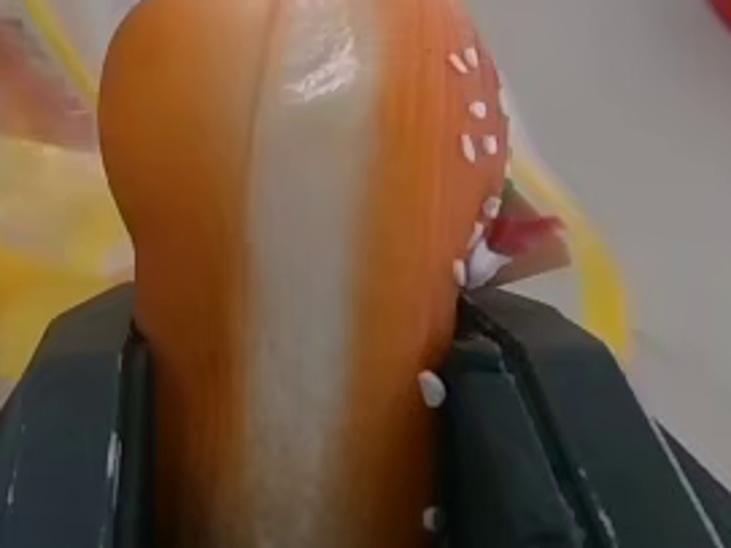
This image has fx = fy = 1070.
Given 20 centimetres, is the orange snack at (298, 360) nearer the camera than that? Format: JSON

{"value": true}

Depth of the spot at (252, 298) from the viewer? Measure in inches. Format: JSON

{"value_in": 2.8}

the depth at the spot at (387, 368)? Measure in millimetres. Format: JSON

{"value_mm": 73}

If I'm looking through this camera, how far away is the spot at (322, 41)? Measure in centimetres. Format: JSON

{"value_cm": 7.5}

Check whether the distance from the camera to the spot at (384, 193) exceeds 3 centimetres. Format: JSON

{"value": true}

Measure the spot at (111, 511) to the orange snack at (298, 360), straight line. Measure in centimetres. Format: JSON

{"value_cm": 1.7}

